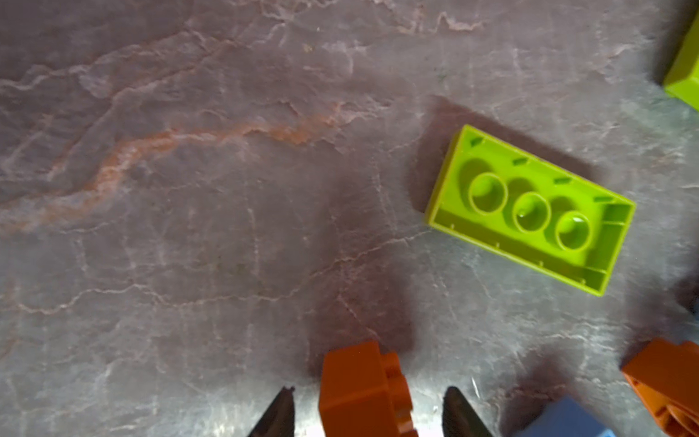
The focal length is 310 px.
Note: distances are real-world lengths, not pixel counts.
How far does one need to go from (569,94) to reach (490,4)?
0.137 ft

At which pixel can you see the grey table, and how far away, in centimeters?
[124, 195], 10.9 centimeters

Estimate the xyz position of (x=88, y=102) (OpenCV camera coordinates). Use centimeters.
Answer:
(-8.5, -3.5, 10.8)

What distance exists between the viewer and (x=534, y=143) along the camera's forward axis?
0.360ft

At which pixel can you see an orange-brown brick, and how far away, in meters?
(363,432), 0.084 meters

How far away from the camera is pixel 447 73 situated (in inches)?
4.29

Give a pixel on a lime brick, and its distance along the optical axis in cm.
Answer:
[530, 210], 10.3 cm

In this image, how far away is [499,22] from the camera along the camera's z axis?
10.9 centimetres

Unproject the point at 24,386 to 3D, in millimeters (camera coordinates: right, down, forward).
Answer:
(-109, 53, 109)

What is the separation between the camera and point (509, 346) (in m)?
0.111

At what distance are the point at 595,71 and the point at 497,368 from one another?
0.110 meters

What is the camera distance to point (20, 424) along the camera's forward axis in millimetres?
109

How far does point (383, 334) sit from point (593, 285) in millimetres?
75

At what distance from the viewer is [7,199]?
0.108 metres

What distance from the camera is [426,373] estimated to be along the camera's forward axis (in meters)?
0.111

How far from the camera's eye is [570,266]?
10.2cm
